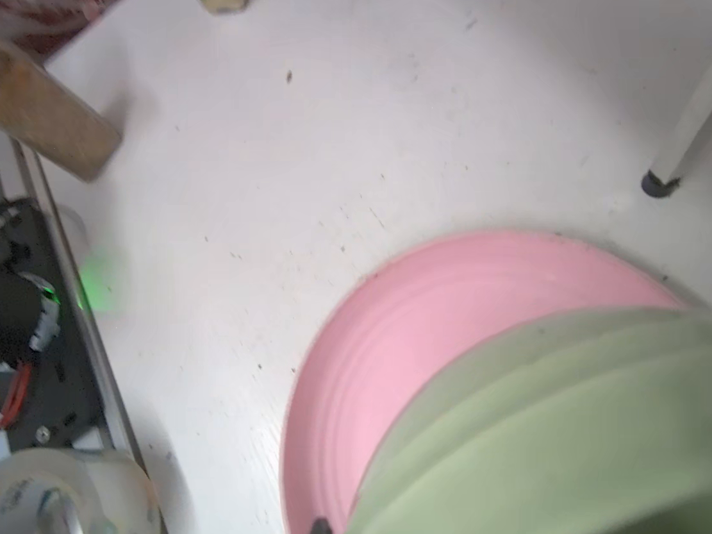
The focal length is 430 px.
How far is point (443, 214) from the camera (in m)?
0.27
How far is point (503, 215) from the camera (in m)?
0.26
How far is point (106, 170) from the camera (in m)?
0.37
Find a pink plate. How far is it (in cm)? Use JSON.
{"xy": [473, 284], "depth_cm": 22.5}
